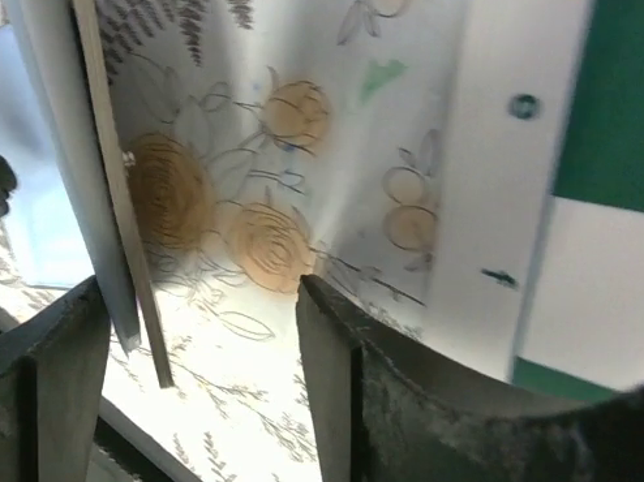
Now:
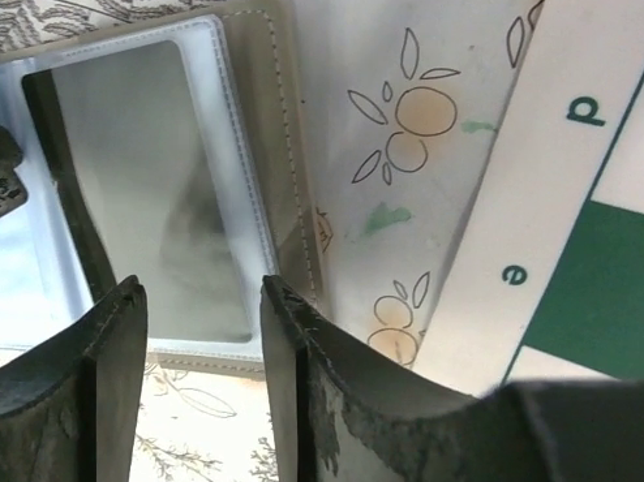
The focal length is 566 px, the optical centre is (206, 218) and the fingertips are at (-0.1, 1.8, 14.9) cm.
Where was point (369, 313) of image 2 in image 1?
[381, 192]
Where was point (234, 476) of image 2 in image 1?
[281, 407]
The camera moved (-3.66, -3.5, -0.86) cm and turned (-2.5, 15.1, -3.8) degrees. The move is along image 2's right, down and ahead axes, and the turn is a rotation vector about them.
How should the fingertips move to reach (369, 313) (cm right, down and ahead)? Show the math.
Same point in image 1: (381, 192)
Lens distortion: small
Without the rotation = (381, 192) rotated by (2.5, -15.1, 3.8) degrees = (229, 175)
Shift in x = 229 − 369 = -140 px
Pixels from centre = 229 − 206 = 23 px
Depth = (focal length × move right − pixels from centre × move ahead) / shift = (566 × (-3.66) − 23 × (-0.86)) / (-140) = (-2071.56 − (-19.78)) / (-140) = -2051.78 / (-140) = 14.7 cm
Right of the camera = (x − centre x) × depth / focal length = (369 − 206) × 14.7 / 566 = 4.2 cm
Down from the camera = (y − centre y) × depth / focal length = (313 − 218) × 14.7 / 566 = 2.5 cm
From the fingertips = (right, down, depth) − fingertips = (4.2, 2.5, 14.7) − (-0.1, 1.8, 14.9) = (4.3, 0.7, -0.2) cm
Would closing now pinch that exact spot? maybe
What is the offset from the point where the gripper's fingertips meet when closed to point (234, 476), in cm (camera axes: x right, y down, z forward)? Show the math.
Same point in image 1: (281, 407)
Lens distortion: small
Without the rotation = (281, 407) rotated by (2.5, -15.1, 3.8) degrees = (119, 380)
Shift in x = 119 − 234 = -115 px
Pixels from centre = 119 − 206 = -87 px
Depth = (focal length × move right − pixels from centre × move ahead) / shift = (566 × (-3.66) − (-87) × (-0.86)) / (-115) = (-2071.56 − 74.82) / (-115) = -2146.38 / (-115) = 18.7 cm
Right of the camera = (x − centre x) × depth / focal length = (234 − 206) × 18.7 / 566 = 0.9 cm
Down from the camera = (y − centre y) × depth / focal length = (476 − 218) × 18.7 / 566 = 8.5 cm
From the fingertips = (right, down, depth) − fingertips = (0.9, 8.5, 18.7) − (-0.1, 1.8, 14.9) = (1.0, 6.7, 3.8) cm
Would closing now pinch that exact spot? no
